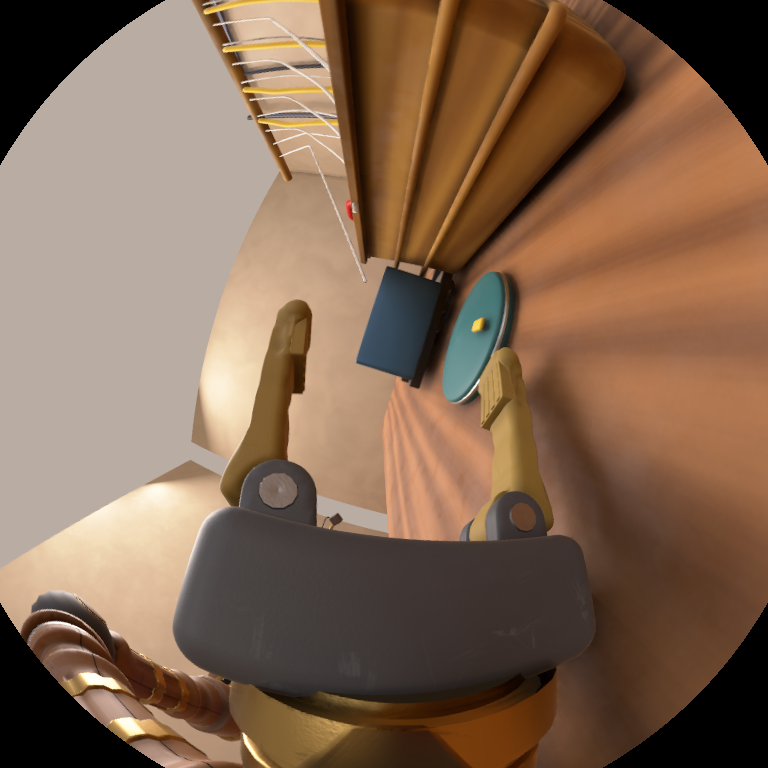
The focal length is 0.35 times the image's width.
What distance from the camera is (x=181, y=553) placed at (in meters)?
1.241

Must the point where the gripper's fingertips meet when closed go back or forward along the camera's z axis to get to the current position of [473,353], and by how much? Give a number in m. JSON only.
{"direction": "forward", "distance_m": 0.066}

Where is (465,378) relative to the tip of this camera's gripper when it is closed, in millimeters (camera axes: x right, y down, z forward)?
(56, 15, 72)

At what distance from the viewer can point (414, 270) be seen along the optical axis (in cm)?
236.8

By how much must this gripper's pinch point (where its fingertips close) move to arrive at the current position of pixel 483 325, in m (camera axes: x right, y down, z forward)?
(0.064, -0.024, 0.051)

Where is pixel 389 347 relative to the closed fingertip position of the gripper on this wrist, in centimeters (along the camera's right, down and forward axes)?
(-0.1, -3.4, 25.4)

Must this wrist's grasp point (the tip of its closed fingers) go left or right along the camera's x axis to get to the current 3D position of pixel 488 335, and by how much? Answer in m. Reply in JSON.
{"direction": "right", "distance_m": 0.067}

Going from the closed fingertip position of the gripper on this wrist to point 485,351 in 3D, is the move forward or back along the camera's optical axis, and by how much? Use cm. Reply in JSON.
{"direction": "forward", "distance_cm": 4.8}

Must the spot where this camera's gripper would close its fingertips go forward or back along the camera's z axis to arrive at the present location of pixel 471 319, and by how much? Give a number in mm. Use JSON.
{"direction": "forward", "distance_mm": 84}

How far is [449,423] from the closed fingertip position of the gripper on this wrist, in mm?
147

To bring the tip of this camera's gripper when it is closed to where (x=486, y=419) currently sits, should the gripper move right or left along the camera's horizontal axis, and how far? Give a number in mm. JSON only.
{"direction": "right", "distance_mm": 36}

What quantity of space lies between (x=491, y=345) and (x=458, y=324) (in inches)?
3.44

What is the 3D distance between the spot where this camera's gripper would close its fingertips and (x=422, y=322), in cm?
26.7

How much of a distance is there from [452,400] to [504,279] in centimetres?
11.3

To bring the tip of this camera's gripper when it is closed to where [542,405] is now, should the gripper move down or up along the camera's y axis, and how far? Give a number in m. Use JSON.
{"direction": "down", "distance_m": 0.030}

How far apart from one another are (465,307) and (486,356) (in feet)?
0.308

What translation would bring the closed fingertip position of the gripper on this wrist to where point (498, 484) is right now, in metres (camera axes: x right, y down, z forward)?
(0.031, 0.055, -0.050)

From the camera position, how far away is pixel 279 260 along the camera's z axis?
2327 mm

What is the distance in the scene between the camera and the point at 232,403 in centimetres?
241.5

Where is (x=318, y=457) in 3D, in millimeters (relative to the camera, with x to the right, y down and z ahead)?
(-637, 715, 2472)
